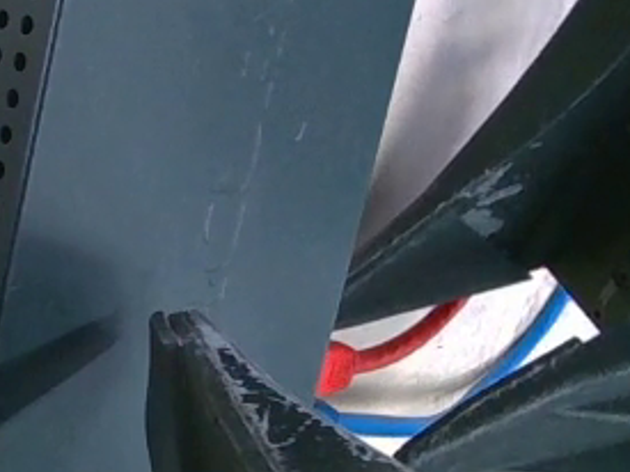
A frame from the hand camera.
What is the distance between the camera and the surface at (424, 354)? 13.3 inches
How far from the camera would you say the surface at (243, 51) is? 6.3 inches
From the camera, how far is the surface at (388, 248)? 9.2 inches
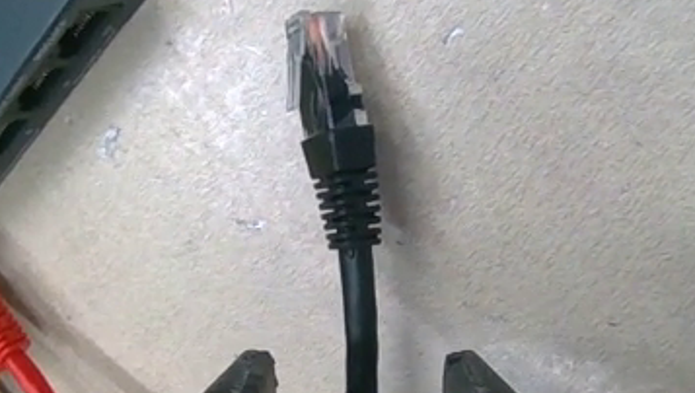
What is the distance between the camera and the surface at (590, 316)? 6.3 inches
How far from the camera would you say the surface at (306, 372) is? 7.4 inches
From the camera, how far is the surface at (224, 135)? 7.1 inches
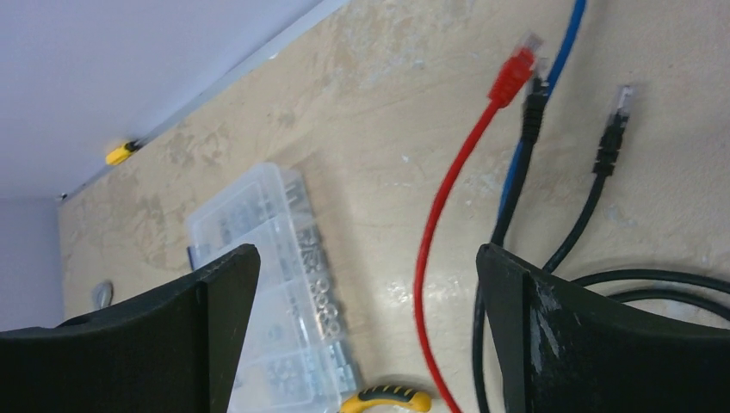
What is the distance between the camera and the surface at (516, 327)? 4.4 inches
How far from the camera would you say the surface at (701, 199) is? 7.0 inches
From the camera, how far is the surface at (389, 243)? 11.1 inches
